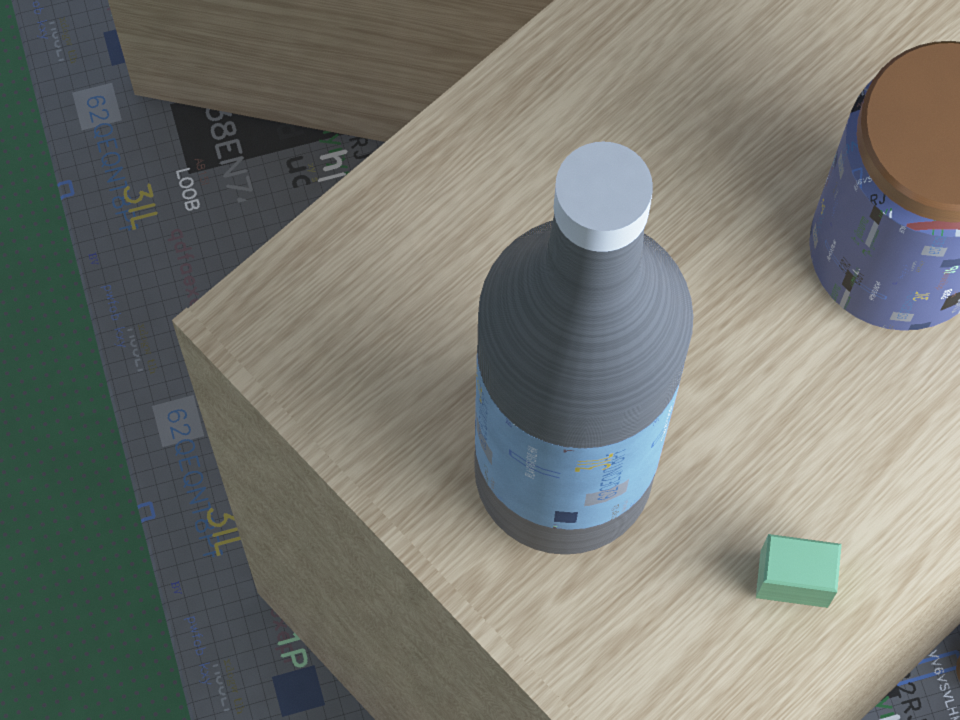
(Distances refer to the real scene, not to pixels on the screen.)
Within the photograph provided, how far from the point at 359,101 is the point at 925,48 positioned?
2.166ft

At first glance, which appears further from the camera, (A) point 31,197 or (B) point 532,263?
(A) point 31,197

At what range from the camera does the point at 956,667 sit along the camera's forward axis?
1515 millimetres

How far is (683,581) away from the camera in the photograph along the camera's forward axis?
3.382 feet

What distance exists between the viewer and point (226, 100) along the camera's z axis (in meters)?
1.615

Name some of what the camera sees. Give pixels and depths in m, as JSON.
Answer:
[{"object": "bottle", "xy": [579, 360], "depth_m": 0.837}]

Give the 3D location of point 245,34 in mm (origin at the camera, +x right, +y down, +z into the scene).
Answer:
(-144, -200, 1516)

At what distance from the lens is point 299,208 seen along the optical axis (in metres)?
1.614

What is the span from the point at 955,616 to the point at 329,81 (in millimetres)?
513

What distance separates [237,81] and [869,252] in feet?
2.212

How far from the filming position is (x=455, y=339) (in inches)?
41.94

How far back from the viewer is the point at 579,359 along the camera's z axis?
2.746 feet

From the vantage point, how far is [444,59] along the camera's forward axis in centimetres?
149.3

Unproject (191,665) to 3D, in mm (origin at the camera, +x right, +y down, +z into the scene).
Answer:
(-177, 187, 1513)

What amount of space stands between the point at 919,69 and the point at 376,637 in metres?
0.443

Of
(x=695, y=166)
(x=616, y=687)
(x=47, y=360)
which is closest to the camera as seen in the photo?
(x=616, y=687)

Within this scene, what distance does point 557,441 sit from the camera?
889 mm

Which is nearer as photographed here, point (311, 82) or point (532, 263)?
point (532, 263)
